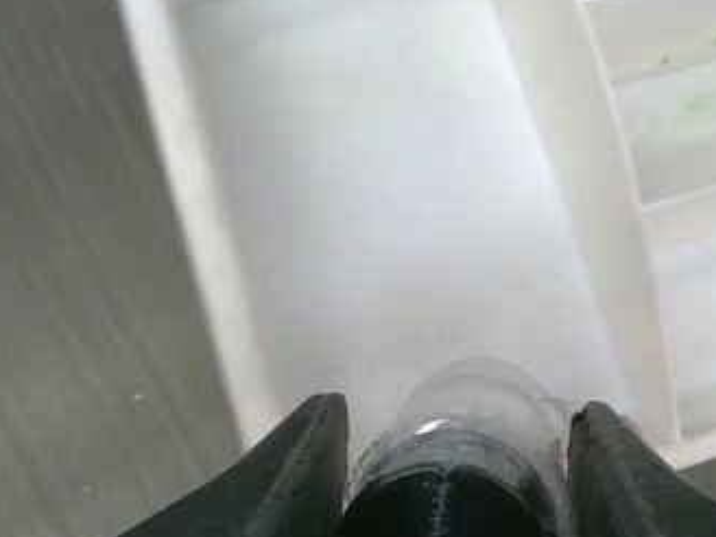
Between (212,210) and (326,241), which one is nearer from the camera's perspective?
(212,210)

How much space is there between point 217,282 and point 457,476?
99mm

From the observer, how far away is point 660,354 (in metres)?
0.219

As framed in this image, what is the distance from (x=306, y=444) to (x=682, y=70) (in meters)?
0.201

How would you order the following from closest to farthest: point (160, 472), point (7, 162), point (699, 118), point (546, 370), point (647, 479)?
point (647, 479), point (546, 370), point (699, 118), point (160, 472), point (7, 162)

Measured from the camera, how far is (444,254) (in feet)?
0.835

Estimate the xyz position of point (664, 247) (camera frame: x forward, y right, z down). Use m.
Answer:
(0.254, 0.085, -0.006)

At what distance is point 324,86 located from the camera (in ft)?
0.876

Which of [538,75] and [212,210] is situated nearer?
[212,210]

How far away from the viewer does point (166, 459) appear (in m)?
0.439

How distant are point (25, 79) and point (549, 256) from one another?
32.8 cm

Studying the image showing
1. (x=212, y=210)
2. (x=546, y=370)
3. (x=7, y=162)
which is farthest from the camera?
(x=7, y=162)

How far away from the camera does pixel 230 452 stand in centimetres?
44.1

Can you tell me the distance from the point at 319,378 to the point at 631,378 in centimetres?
8.1

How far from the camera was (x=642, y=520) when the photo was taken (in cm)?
8.9

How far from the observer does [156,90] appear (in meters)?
0.202

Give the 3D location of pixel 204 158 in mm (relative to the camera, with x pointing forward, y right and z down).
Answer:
(201, -31, -23)

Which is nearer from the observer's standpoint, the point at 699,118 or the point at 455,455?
the point at 455,455

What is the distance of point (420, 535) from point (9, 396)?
0.373 metres

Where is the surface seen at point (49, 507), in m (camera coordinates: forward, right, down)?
(0.433, -0.135, 0.106)

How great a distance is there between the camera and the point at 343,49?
10.64 inches

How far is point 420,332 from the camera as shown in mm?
248

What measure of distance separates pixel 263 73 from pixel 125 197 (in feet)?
0.730
